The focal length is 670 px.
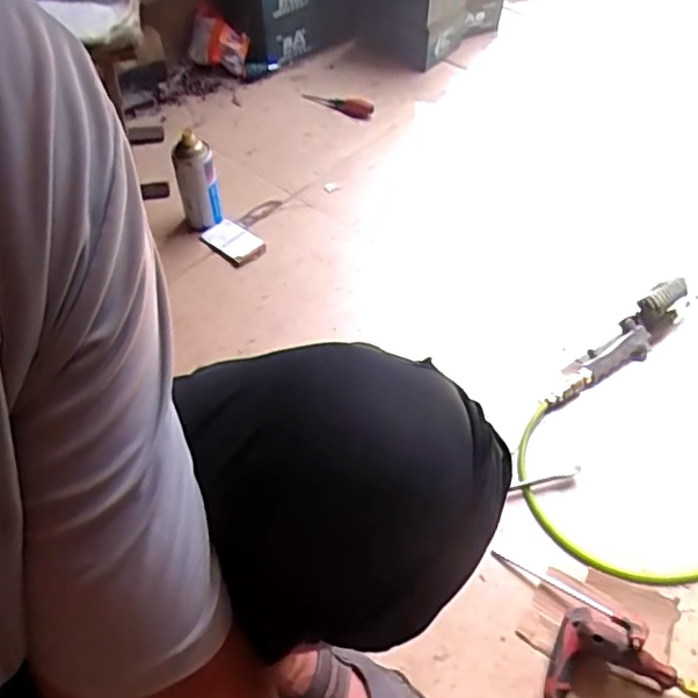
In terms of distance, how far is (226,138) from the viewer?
1.327 m

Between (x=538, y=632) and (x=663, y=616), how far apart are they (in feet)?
0.478

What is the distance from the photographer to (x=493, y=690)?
0.720m

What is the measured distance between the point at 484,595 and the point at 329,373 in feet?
1.793

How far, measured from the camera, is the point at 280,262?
3.498 feet

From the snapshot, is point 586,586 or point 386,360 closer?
point 386,360

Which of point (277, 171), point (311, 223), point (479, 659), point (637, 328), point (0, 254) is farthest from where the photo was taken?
point (277, 171)

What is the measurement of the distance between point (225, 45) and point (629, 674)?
4.406ft

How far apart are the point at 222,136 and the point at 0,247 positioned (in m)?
1.222

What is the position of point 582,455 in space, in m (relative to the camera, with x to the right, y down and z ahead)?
(0.366, 0.166, 1.045)

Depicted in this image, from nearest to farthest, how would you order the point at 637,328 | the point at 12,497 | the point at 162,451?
the point at 12,497 < the point at 162,451 < the point at 637,328

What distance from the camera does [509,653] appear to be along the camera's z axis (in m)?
0.742

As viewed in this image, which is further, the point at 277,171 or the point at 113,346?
the point at 277,171

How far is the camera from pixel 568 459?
1.009 metres

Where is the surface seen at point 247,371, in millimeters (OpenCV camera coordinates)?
(-52, 12, 343)

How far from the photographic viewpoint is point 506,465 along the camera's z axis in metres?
0.359

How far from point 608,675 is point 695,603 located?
0.461 feet

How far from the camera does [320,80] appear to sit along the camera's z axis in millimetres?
1516

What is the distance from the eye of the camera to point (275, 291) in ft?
3.591

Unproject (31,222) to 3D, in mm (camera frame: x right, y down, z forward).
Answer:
(-97, -39, 204)

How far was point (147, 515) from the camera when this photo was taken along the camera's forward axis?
261 millimetres

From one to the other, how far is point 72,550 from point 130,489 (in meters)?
0.030

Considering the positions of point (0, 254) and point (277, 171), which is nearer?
point (0, 254)
